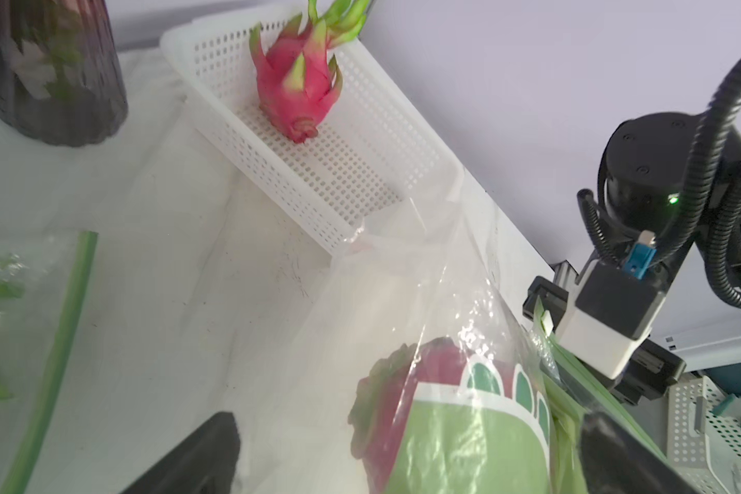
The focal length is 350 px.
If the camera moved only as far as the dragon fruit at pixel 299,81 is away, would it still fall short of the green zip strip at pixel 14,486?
no
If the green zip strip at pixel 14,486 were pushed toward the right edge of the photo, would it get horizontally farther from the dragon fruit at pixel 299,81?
no
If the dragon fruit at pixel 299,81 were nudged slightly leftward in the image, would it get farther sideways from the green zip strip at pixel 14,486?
no
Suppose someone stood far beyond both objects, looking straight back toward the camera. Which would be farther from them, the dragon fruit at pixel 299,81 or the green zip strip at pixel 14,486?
the green zip strip
